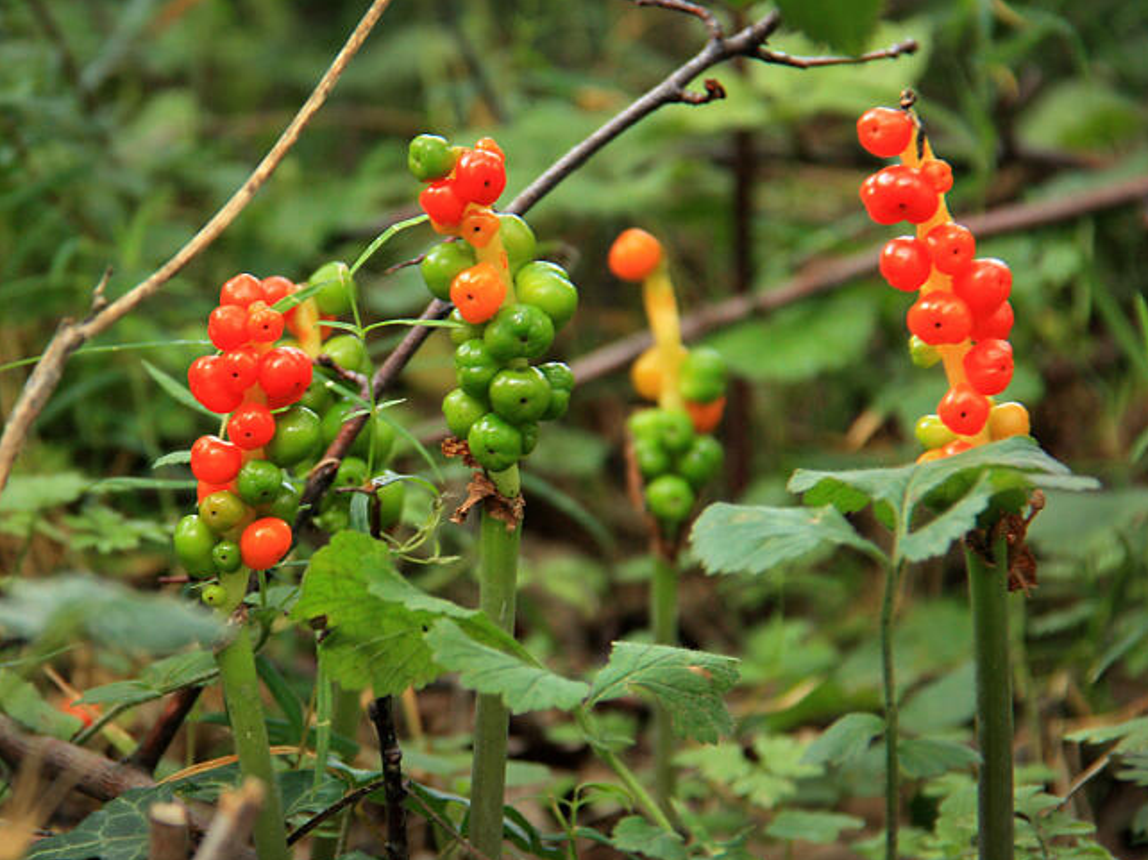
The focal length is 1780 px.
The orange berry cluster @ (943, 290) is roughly 2.3 cm across.
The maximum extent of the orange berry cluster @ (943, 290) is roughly 8.0 cm.
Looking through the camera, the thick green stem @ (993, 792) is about 40.0 cm away.
